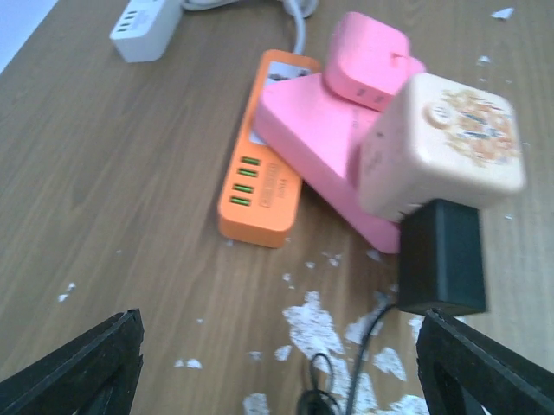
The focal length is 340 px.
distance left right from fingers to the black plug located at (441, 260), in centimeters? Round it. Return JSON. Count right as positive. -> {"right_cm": 7}
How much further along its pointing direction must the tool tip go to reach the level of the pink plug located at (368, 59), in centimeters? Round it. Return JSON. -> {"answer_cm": 16}
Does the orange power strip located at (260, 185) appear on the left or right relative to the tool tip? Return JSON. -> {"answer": "left"}
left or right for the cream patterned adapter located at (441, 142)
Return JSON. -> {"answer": "right"}
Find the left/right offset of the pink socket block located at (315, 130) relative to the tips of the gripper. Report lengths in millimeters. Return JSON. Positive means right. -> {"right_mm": 24}
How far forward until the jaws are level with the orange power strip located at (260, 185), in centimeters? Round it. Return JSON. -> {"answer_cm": 14}
